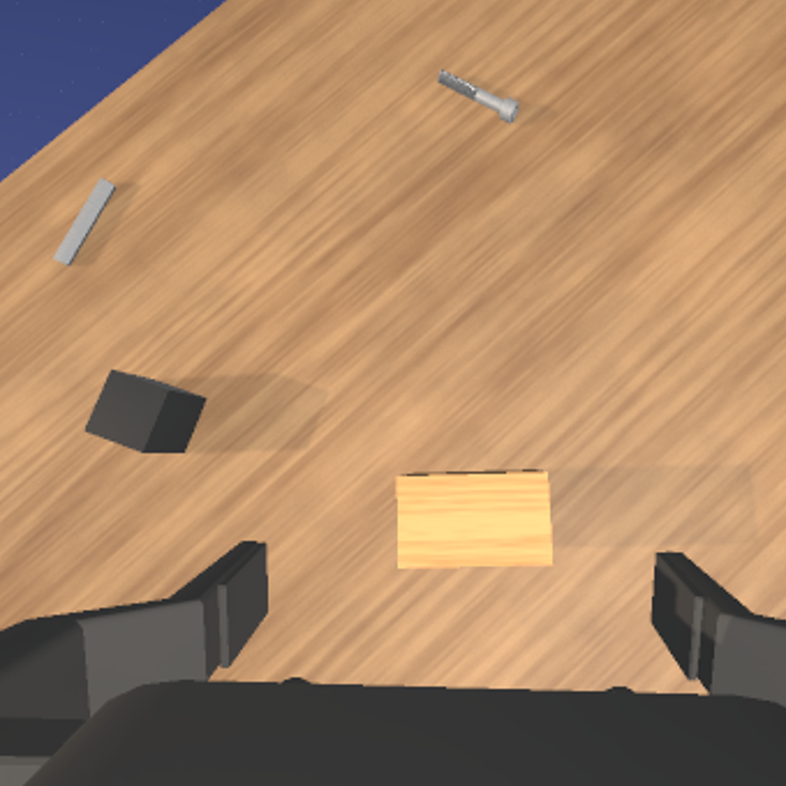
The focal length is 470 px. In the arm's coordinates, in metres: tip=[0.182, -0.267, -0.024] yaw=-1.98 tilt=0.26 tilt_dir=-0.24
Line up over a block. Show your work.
Block: pixel (475, 518)
Going straight down, the gripper lands at: (469, 533)
Gap right in the image ~ 0.002 m
Gap up in the image ~ 0.005 m
Image right, in the arm's axes = (cos(yaw), sin(yaw)) = (cos(-1.98), sin(-1.98)) = (-0.398, -0.917)
Image up, in the arm's axes = (-sin(yaw), cos(yaw)) = (0.917, -0.398)
Move = gap right * image right + gap up * image up = 0.002 * (-0.398, -0.917) + 0.005 * (0.917, -0.398) = (0.004, -0.004) m
Goal = tip + move = (0.182, -0.267) + (0.004, -0.004) = (0.186, -0.271) m
Length of the move = sqrt(0.004**2 + (-0.004)**2) = 0.006 m
Lined up before the move (within 0.02 m)? 0.006 < 0.02, so yes
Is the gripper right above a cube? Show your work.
Cube: pixel (144, 414)
Going straight down, the gripper lands at: (469, 533)
Gap right in the image ~ -0.130 m
Gap up in the image ~ 0.039 m
Image right, in the arm's axes = (cos(yaw), sin(yaw)) = (cos(-1.98), sin(-1.98)) = (-0.398, -0.917)
Image up, in the arm's axes = (-sin(yaw), cos(yaw)) = (0.917, -0.398)
Move = gap right * image right + gap up * image up = -0.130 * (-0.398, -0.917) + 0.039 * (0.917, -0.398) = (0.088, 0.104) m
Goal = tip + move = (0.182, -0.267) + (0.088, 0.104) = (0.270, -0.163) m
Length of the move = sqrt(0.088**2 + 0.104**2) = 0.136 m
Lined up (within 0.02 m)? 0.136 >= 0.02, so no
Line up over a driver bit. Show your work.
Driver bit: pixel (84, 223)
Going straight down, the gripper lands at: (469, 533)
Gap right in the image ~ -0.187 m
Gap up in the image ~ 0.132 m
Image right, in the arm's axes = (cos(yaw), sin(yaw)) = (cos(-1.98), sin(-1.98)) = (-0.398, -0.917)
Image up, in the arm's axes = (-sin(yaw), cos(yaw)) = (0.917, -0.398)
Move = gap right * image right + gap up * image up = -0.187 * (-0.398, -0.917) + 0.132 * (0.917, -0.398) = (0.195, 0.119) m
Goal = tip + move = (0.182, -0.267) + (0.195, 0.119) = (0.377, -0.148) m
Length of the move = sqrt(0.195**2 + 0.119**2) = 0.228 m
Lined up before the move (within 0.02 m)? 0.228 >= 0.02, so no
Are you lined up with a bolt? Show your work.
Bolt: pixel (482, 95)
Going straight down, the gripper lands at: (469, 533)
Gap right in the image ~ 0.001 m
Gap up in the image ~ 0.193 m
Image right, in the arm's axes = (cos(yaw), sin(yaw)) = (cos(-1.98), sin(-1.98)) = (-0.398, -0.917)
Image up, in the arm's axes = (-sin(yaw), cos(yaw)) = (0.917, -0.398)
Move = gap right * image right + gap up * image up = 0.001 * (-0.398, -0.917) + 0.193 * (0.917, -0.398) = (0.177, -0.078) m
Goal = tip + move = (0.182, -0.267) + (0.177, -0.078) = (0.359, -0.345) m
Length of the move = sqrt(0.177**2 + (-0.078)**2) = 0.193 m
Lined up (within 0.02 m)? 0.193 >= 0.02, so no
